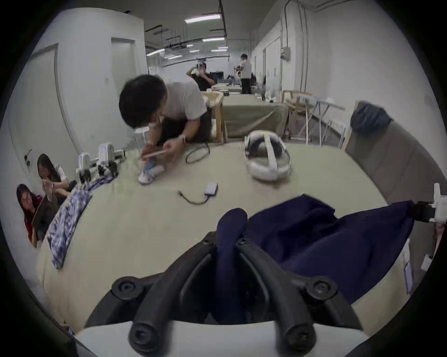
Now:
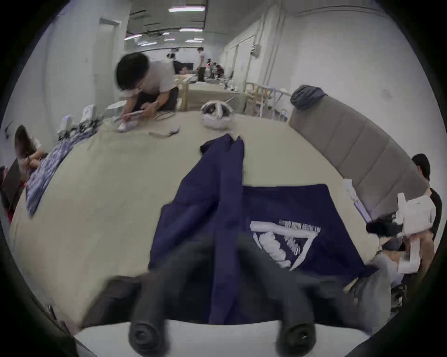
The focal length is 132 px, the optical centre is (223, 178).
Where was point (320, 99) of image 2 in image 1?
[386, 126]
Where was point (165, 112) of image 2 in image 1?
[197, 147]
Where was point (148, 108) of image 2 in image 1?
[173, 146]
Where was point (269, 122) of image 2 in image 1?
[324, 151]
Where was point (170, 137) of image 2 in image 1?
[205, 203]
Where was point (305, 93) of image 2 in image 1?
[368, 116]
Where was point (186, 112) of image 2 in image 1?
[225, 146]
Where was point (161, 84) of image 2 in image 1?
[186, 110]
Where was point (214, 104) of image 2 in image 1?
[261, 139]
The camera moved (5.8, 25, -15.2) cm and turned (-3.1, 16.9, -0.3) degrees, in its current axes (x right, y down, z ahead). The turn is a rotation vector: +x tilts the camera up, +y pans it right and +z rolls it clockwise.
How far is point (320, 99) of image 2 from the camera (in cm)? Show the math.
Same point in image 1: (386, 126)
Lens distortion: too large to triangulate
Depth ~ 63.8 cm
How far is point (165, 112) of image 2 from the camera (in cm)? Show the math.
Same point in image 1: (197, 147)
Lens distortion: too large to triangulate
Depth ~ 80.1 cm
